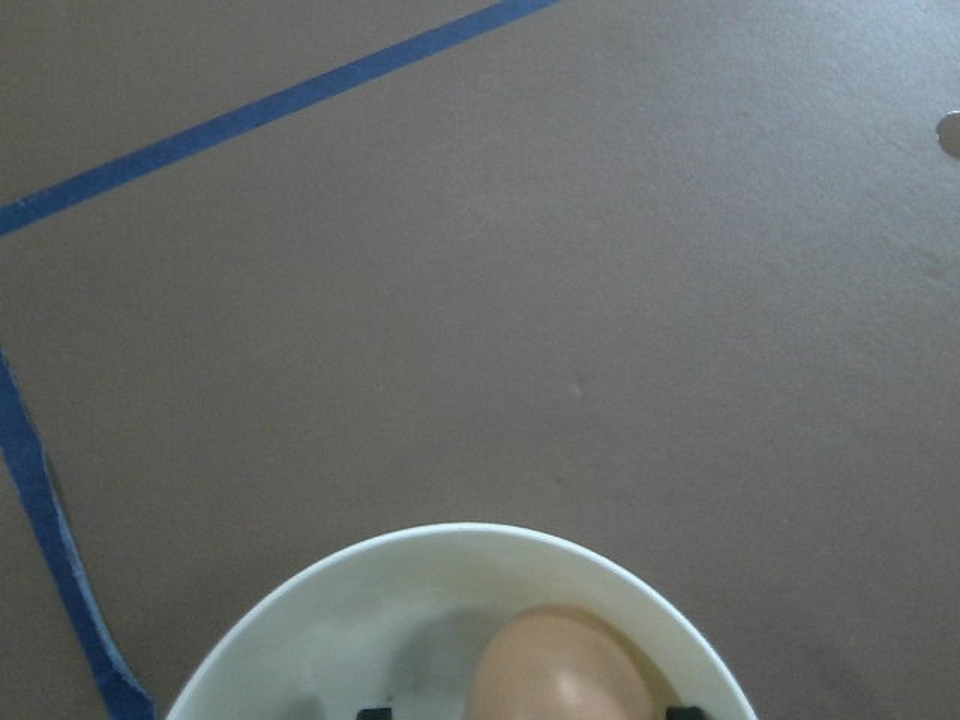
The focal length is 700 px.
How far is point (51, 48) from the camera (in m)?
0.24
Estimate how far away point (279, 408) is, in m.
0.20
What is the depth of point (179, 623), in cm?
17.6
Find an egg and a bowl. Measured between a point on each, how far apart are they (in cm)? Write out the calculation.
Egg: at (557, 666), depth ≈ 15.1 cm
Bowl: at (465, 530), depth ≈ 16.4 cm
Difference in the image plane ≈ 3.3 cm
Depth difference = 16.4 - 15.1 = 1.3 cm
Distance = sqrt(difference in the image plane^2 + depth difference^2) = sqrt(3.3^2 + 1.3^2) = 3.5 cm
